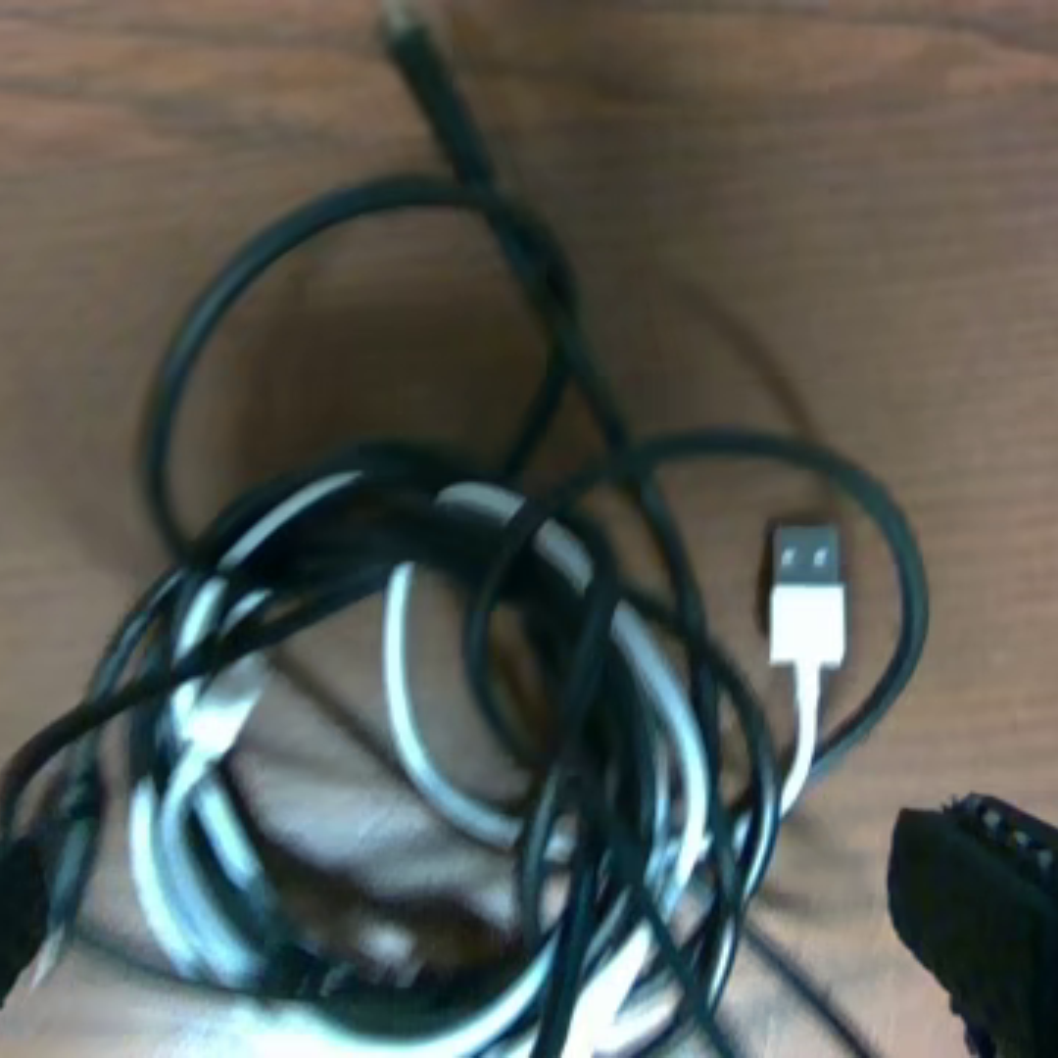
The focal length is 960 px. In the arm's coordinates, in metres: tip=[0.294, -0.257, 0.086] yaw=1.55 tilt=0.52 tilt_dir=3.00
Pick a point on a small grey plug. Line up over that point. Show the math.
Small grey plug: at (809, 548)
Where the gripper would land: (423, 734)
Gap right in the image: about 0.076 m
Gap up in the image: about 0.038 m
Image right, in the arm's axes = (cos(yaw), sin(yaw)) = (cos(1.55), sin(1.55)) = (0.021, 1.000)
Image up, in the arm's axes = (-sin(yaw), cos(yaw)) = (-1.000, 0.021)
Move = gap right * image right + gap up * image up = 0.076 * (0.021, 1.000) + 0.038 * (-1.000, 0.021) = (-0.036, 0.077) m
New position = tip + move = (0.294, -0.257) + (-0.036, 0.077) = (0.258, -0.180) m
Length of the move = sqrt((-0.036)^2 + 0.077^2) = 0.085 m
Already lined up (within 0.02 m)? 0.085 >= 0.02, so no
